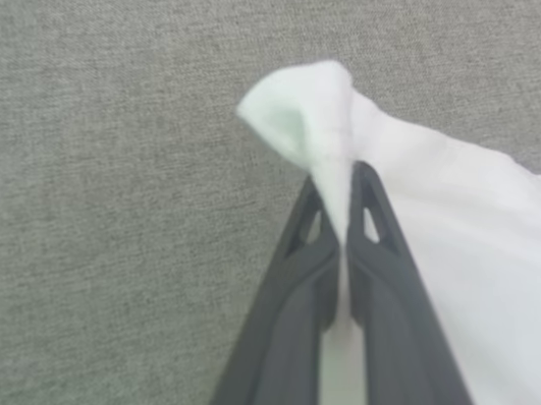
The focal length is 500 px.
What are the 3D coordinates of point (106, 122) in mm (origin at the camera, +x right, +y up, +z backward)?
(-53, 27, -173)

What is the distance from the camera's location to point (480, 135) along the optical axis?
7.31 inches

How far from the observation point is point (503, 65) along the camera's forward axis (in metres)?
0.194

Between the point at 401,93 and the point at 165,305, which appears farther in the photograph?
the point at 401,93

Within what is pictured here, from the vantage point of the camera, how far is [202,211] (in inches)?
6.70

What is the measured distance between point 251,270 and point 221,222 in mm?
18

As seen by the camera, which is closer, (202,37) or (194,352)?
(194,352)

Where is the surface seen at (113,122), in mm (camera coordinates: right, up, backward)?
(-51, 27, -173)

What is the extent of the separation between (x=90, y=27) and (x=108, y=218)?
0.221 ft

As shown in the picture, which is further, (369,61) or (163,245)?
(369,61)

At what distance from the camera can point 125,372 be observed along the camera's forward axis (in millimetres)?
160

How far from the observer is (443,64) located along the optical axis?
0.191 m

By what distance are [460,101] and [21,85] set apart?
0.155 meters

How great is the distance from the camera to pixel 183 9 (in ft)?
0.606

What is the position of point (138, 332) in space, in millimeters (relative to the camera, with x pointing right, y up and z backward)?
(-38, -38, -162)

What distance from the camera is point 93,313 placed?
0.162 metres

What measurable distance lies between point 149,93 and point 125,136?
0.017m

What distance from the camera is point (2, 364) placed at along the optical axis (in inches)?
6.21

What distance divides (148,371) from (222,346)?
22 millimetres

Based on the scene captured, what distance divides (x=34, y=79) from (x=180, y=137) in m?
0.050

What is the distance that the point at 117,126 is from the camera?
17.3 centimetres
